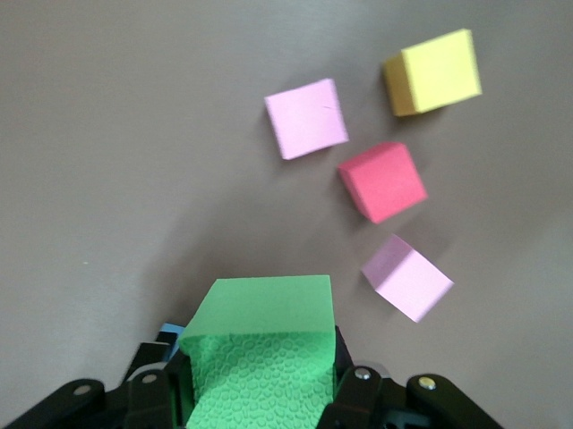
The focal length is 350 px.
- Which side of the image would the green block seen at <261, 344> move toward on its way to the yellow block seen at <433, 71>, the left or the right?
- right
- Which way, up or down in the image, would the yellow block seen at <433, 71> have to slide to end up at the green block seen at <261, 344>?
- down
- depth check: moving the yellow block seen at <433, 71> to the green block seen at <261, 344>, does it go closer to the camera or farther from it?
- closer
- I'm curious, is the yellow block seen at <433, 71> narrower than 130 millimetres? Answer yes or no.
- yes
